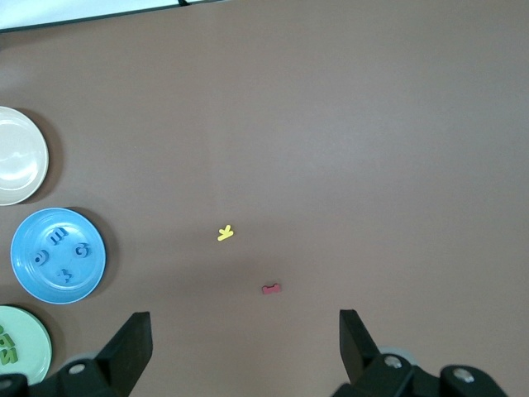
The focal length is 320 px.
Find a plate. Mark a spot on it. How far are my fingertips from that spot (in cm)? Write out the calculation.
Where the fingertips would meet: at (245, 316), depth: about 16.4 cm
Plate: at (58, 248), depth: about 66.0 cm
Ahead = object depth - fingertip depth = 66.0 - 16.4 = 49.6 cm
Right of the fingertips: about -42.2 cm
Down from the fingertips: about 4.2 cm
Distance = sqrt(ahead^2 + right^2 + down^2) = sqrt(49.6^2 + (-42.2)^2 + 4.2^2) = 65.3 cm
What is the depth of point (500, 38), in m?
0.590
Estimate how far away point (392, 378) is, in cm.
9.5
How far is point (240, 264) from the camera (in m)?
0.647
